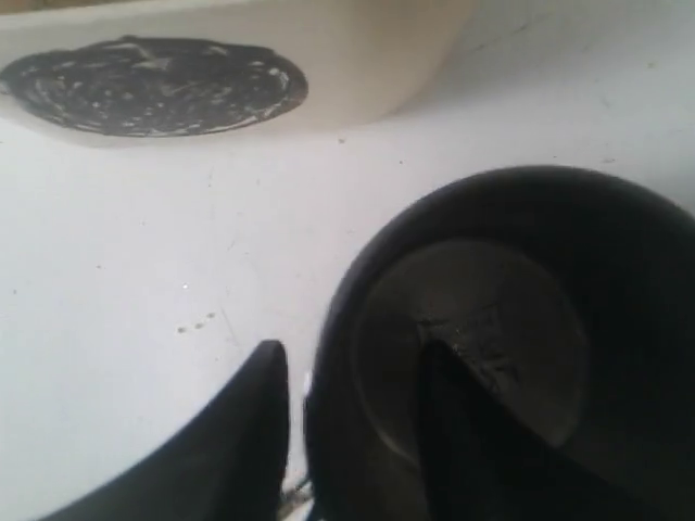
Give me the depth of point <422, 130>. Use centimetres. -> 18.2 centimetres
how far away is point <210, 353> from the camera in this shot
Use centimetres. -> 17.3 centimetres
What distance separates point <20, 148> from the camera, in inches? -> 7.3 inches
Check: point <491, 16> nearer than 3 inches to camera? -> Nope
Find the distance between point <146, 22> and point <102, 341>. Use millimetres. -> 116 millimetres
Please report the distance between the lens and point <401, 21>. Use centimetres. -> 11.3 centimetres
